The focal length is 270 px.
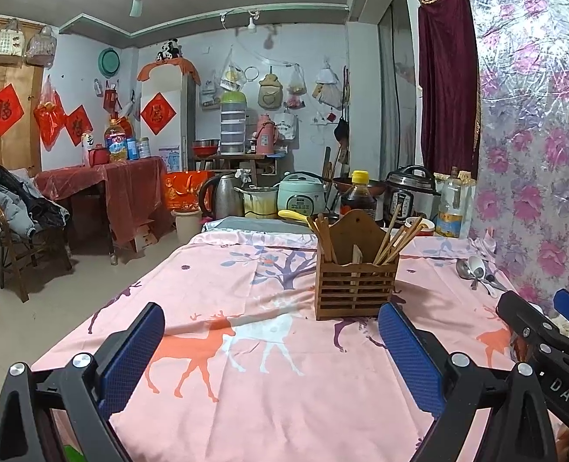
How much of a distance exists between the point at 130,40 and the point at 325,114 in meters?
2.437

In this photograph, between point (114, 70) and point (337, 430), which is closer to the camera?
point (337, 430)

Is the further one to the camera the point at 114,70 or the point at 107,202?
the point at 114,70

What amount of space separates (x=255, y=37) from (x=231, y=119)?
1.070 meters

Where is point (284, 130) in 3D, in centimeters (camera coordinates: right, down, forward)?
(0.8, -98.5, 248.3)

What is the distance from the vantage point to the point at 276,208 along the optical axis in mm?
1196

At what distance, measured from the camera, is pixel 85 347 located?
1.073 ft

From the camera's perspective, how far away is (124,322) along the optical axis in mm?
416

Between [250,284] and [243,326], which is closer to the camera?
[243,326]

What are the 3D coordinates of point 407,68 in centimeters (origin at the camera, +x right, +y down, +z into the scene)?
(124.2, -159.6, 207.8)

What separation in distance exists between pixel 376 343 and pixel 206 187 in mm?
1010

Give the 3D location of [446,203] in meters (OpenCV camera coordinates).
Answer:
(0.652, -0.109, 0.924)

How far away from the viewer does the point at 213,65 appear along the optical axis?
7.920ft

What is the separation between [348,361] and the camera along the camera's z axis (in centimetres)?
37.3

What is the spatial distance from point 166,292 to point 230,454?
0.395 m

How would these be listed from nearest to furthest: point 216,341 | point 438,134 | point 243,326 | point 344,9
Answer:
1. point 216,341
2. point 243,326
3. point 438,134
4. point 344,9

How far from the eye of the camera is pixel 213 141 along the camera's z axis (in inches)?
87.92

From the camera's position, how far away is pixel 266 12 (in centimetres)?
189.4

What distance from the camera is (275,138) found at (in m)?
2.330

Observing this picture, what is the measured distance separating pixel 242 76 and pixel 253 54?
0.285 meters

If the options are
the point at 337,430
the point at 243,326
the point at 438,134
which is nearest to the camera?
the point at 337,430

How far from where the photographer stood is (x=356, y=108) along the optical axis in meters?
2.268

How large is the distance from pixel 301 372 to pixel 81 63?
3.196 metres
